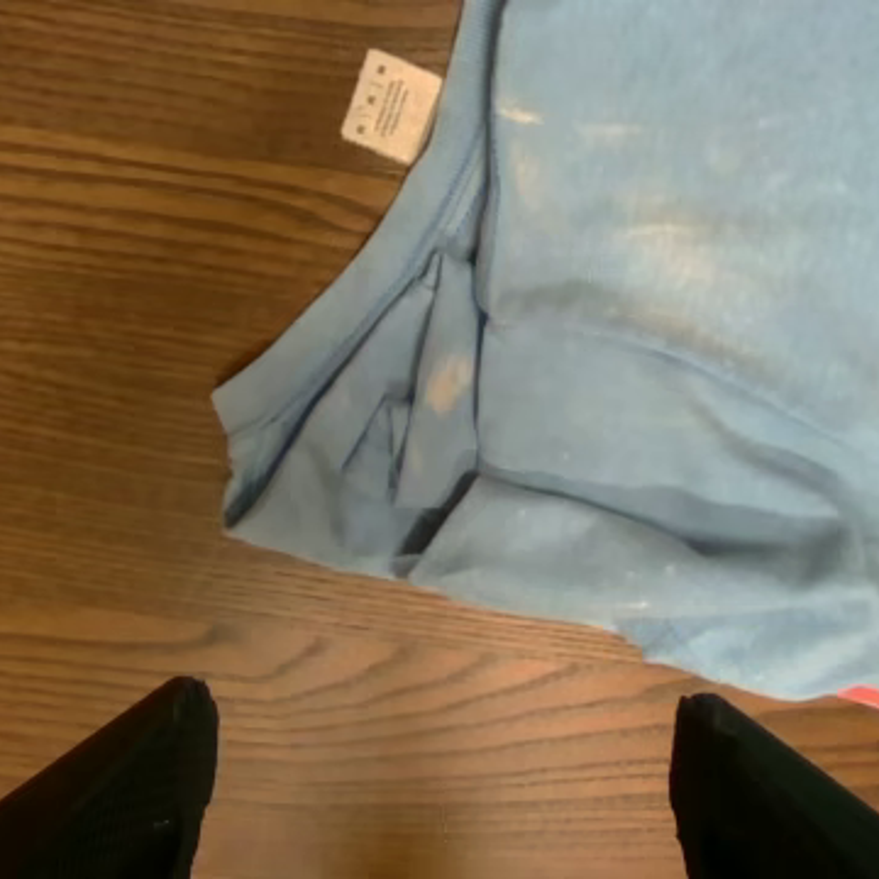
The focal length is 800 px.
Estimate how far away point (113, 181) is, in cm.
24.0
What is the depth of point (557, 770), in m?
0.312
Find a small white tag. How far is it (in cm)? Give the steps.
Position in the image: (389, 118)
Opposite edges: (378, 151), (408, 64)
Apparent size = √((408 − 378)² + (151 − 64)²) = 92 px
Physical size ≈ 2.6 cm
Distance = focal length × physical size / apparent size = 800 × 2.6 / 92 = 22.6 cm
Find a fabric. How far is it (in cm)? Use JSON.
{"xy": [743, 387], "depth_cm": 26.1}
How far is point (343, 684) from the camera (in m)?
0.299
